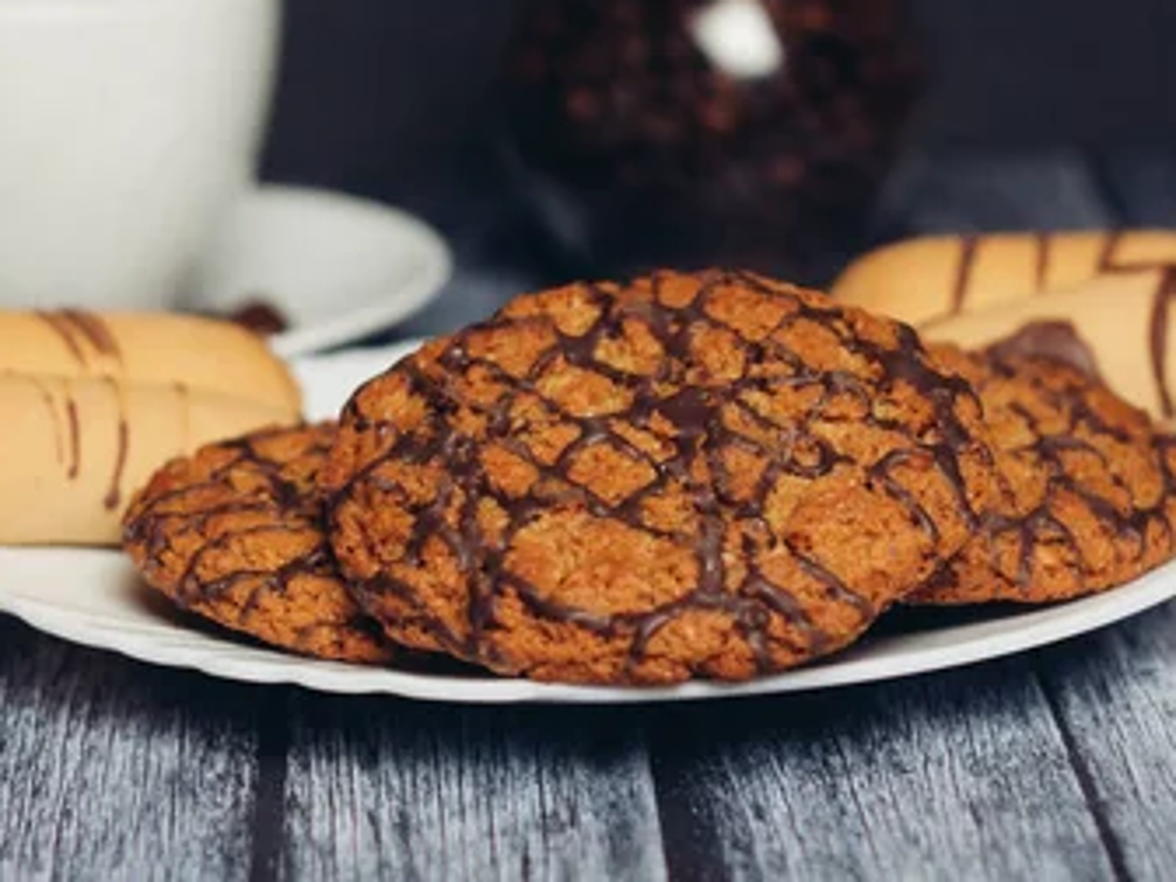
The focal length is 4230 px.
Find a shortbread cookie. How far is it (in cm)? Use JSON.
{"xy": [1051, 267], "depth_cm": 62.8}
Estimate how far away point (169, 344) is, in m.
0.606
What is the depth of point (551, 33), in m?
0.700
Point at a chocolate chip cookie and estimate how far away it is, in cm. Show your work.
Pixel: (656, 477)
Opposite edges: (334, 512), (985, 449)
Apparent size = sqrt((985 - 334)^2 + (512 - 449)^2) = 654 px
Physical size: about 8.1 cm
Distance from the camera = focal length * physical size / apparent size = 4230 * 8.1 / 654 = 52.4 cm
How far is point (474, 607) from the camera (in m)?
0.513
